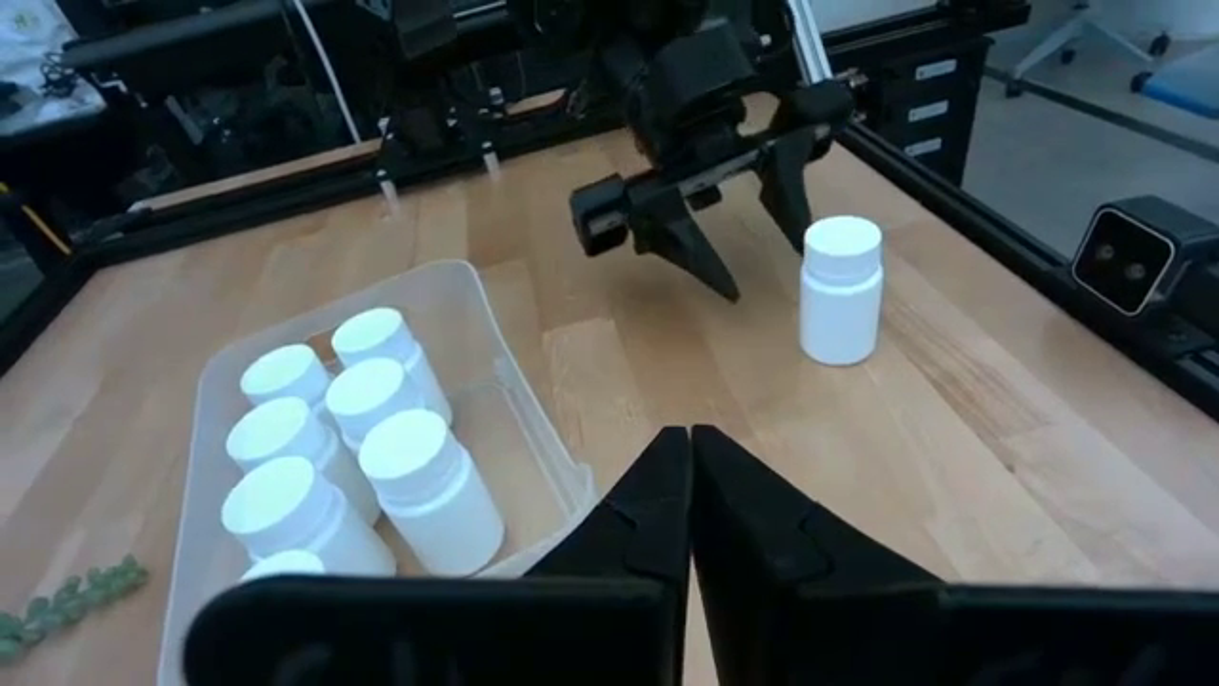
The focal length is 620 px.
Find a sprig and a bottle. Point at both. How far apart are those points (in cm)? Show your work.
Sprig: pixel (86, 593), depth ~ 29.6 cm
Bottle: pixel (844, 269), depth ~ 29.4 cm
Difference across the image ~ 39.8 cm
Depth difference = 29.6 - 29.4 = 0.2 cm
Straight-line distance = sqrt(difference across the image**2 + depth difference**2) = sqrt(39.8**2 + 0.2**2) = 39.8 cm
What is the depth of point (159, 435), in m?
0.394
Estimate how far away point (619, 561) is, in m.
0.061
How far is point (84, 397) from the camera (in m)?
0.443
